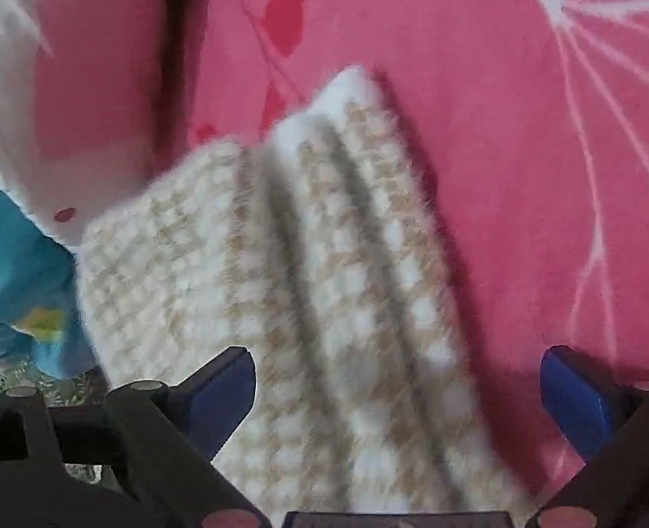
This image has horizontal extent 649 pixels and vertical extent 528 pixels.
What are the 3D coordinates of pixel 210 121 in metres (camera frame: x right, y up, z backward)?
(-0.078, 0.095, -0.384)

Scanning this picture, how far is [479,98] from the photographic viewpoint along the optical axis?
16.5 centimetres

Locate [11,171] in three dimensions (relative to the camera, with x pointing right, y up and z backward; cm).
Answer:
(-24.3, 6.7, -40.4)

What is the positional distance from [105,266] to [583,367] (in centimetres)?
23.3

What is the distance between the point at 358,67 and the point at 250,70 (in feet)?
0.398

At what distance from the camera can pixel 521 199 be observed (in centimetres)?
15.6

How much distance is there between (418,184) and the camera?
0.637 feet

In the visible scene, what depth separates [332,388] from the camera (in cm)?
19.6

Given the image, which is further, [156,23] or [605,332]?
[156,23]

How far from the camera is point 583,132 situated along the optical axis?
0.133m

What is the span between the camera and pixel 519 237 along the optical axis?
15.8 centimetres

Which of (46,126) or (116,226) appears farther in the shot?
(46,126)

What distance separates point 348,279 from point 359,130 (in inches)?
2.10

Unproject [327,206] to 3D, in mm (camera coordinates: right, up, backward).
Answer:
(1, 20, -201)

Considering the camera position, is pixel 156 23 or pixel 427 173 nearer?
pixel 427 173

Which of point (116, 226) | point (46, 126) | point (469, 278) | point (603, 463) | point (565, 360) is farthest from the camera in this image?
point (46, 126)

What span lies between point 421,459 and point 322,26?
18.1 centimetres

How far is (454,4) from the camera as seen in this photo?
6.67 inches

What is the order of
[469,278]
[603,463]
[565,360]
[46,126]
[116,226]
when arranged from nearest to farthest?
[603,463]
[565,360]
[469,278]
[116,226]
[46,126]

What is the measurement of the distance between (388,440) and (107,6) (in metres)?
0.364

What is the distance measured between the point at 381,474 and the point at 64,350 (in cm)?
61.7

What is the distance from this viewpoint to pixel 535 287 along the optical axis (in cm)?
15.4

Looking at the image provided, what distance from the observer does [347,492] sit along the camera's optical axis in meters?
0.187
